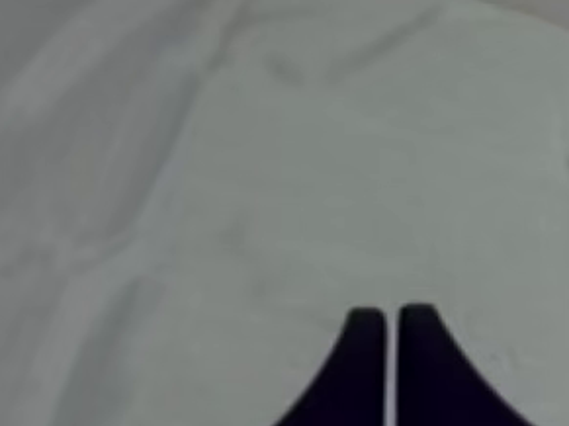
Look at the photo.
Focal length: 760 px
So how far away from us is the point at (358,120) in this picture? No need to be exact. Use a full sentence. Answer: The range from the camera to the point at (358,120) is 48 cm.
Check whether the distance from the camera to the point at (419,116) exceeds 20 cm. Reply YES or NO. Answer: YES.
Pick the farther one: the point at (245,292) or the point at (370,139). Use a full sentence. Answer: From the camera's viewpoint, the farther of the point at (245,292) and the point at (370,139) is the point at (370,139).
What is the distance between the camera and the point at (458,278)? No need to be exact. Use a full sentence. Answer: Looking through the camera, the point at (458,278) is about 40 cm away.
Where along the depth axis is the point at (163,391), counting from the camera? No need to be exact. Use a full sentence. Answer: The distance between the lens and the point at (163,391) is 31 cm.
